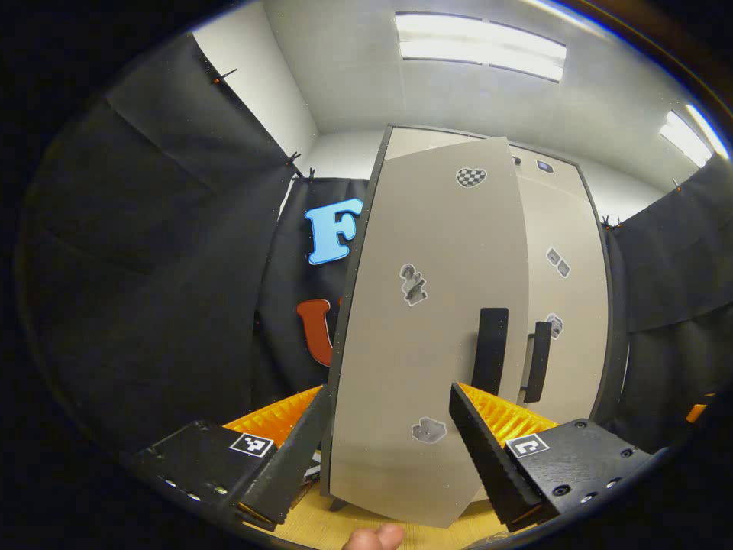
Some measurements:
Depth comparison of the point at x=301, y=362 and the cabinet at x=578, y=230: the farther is the point at x=301, y=362.
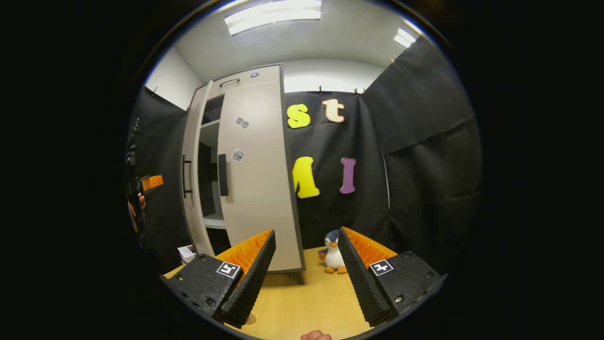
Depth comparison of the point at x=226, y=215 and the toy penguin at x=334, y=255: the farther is the toy penguin at x=334, y=255.
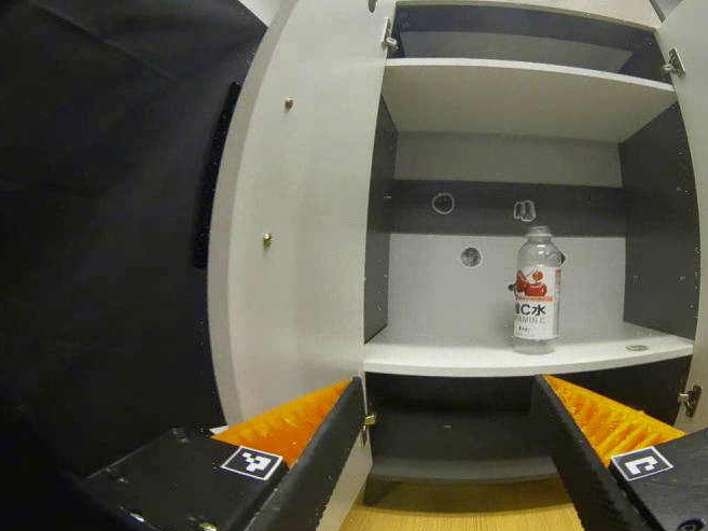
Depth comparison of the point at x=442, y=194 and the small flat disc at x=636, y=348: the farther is the point at x=442, y=194.
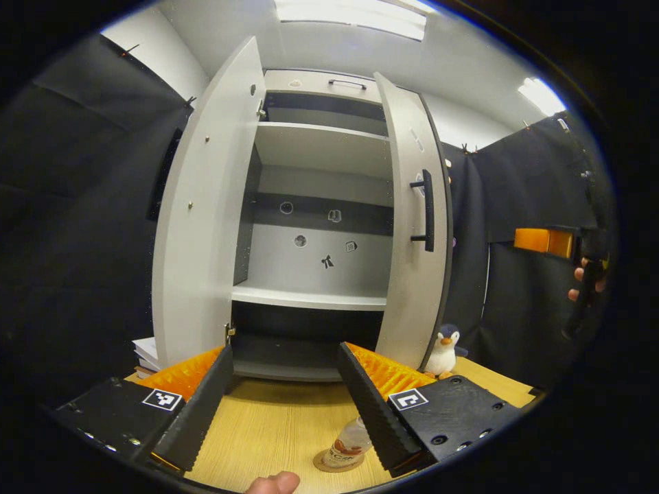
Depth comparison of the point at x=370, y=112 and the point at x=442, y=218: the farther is the point at x=370, y=112.
